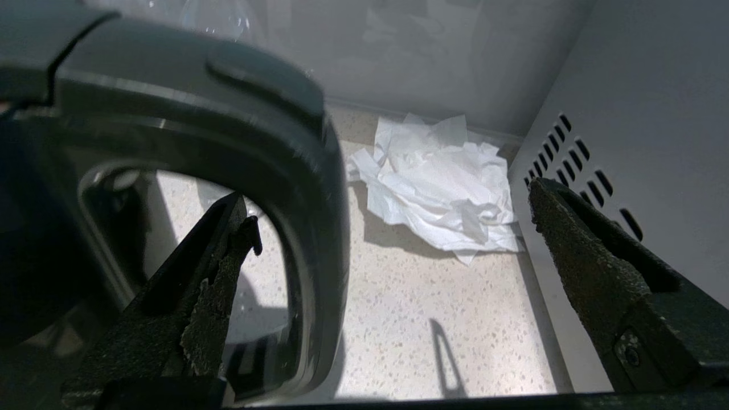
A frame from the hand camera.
Determine the distance from the spot at pixel <87, 172> to the spot at pixel <435, 251>. Give it in cm. Roughly is fine. Leave out the unit.
30
Please report the distance between the lens and the spot at pixel <394, 209>. Give it in cm. Roughly is fine. Leave out the unit.
30
What's the length of the vector from the spot at pixel <432, 158> to the spot at pixel <69, 175> (cm)? Roughly is fine. Leave out the unit.
35
